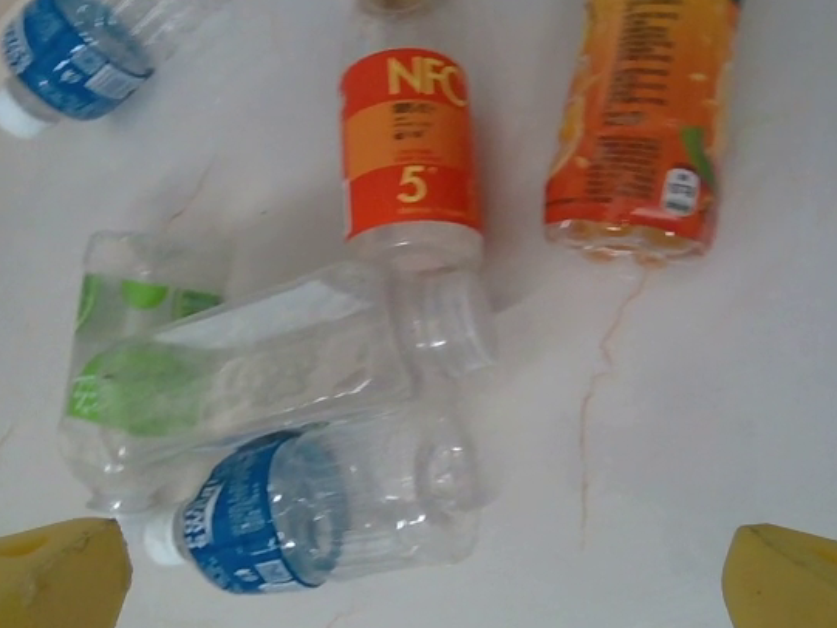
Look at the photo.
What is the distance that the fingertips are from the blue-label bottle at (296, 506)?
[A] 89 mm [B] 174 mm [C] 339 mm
B
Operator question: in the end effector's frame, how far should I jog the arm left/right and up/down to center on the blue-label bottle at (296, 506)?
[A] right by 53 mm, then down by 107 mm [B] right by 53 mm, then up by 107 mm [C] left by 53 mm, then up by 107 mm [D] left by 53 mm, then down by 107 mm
D
